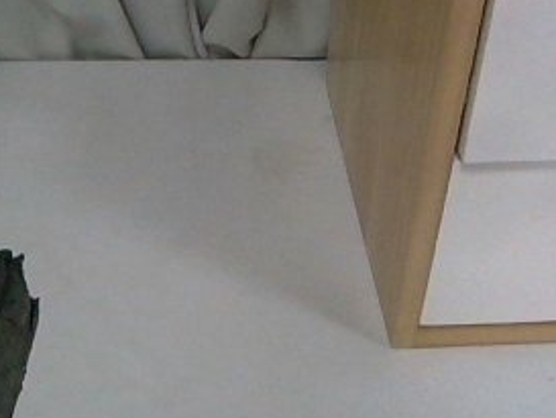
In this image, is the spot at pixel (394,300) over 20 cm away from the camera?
Yep.
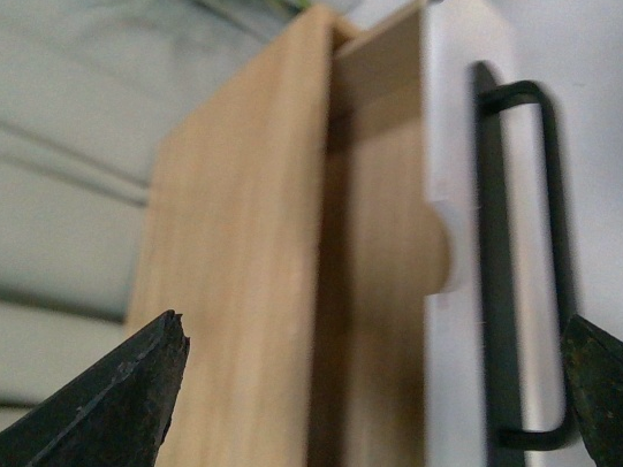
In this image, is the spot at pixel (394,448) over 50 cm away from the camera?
Nope.
